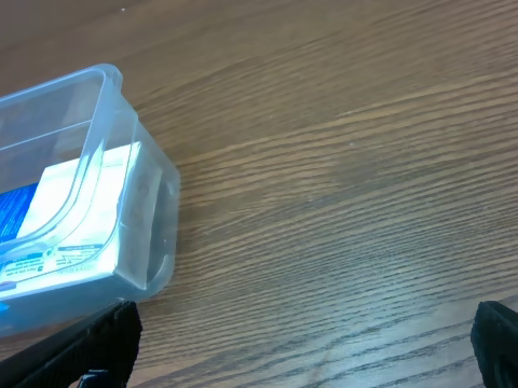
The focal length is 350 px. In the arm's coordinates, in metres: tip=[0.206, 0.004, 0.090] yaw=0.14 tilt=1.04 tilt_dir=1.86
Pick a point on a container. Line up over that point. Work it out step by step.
Container: at (51, 134)
Where the gripper would land: (348, 370)
Offset right in the image ≈ -0.206 m
Offset up in the image ≈ 0.155 m
Image right, in the arm's axes = (cos(yaw), sin(yaw)) = (cos(0.14), sin(0.14)) = (0.990, 0.140)
Image up, in the arm's axes = (-sin(yaw), cos(yaw)) = (-0.140, 0.990)
Move = offset right × image right + offset up × image up = -0.206 × (0.990, 0.140) + 0.155 × (-0.140, 0.990) = (-0.226, 0.125) m
New position = tip + move = (0.206, 0.004) + (-0.226, 0.125) = (-0.020, 0.129) m
Length of the move = √((-0.226)² + 0.125²) = 0.258 m
Lined up before the move (within 0.02 m)? 0.258 ≥ 0.02, so no
